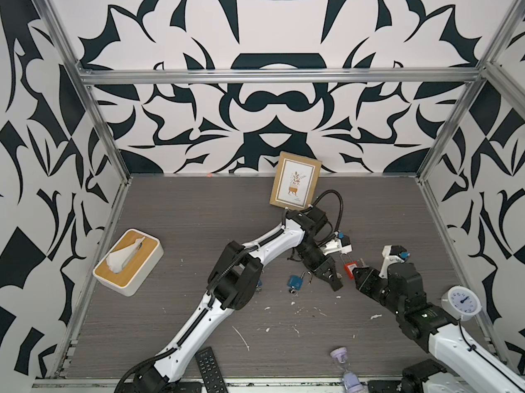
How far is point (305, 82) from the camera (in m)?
0.995
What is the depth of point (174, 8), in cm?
82.5
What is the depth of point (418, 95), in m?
1.028
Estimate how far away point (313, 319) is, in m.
0.885
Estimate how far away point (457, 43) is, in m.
0.897
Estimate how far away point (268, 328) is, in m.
0.868
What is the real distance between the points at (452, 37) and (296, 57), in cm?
43.5
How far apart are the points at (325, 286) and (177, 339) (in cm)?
45.7
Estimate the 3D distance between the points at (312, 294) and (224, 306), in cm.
35.8
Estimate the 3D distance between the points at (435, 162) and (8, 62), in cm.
134.2
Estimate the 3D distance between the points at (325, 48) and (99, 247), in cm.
97.3
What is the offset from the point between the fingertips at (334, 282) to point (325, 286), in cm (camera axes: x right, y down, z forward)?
-3.0, 1.0, 0.0
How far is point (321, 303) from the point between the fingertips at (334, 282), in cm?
7.4
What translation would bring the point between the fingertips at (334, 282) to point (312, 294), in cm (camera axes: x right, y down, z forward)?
-6.6, 3.5, 0.1
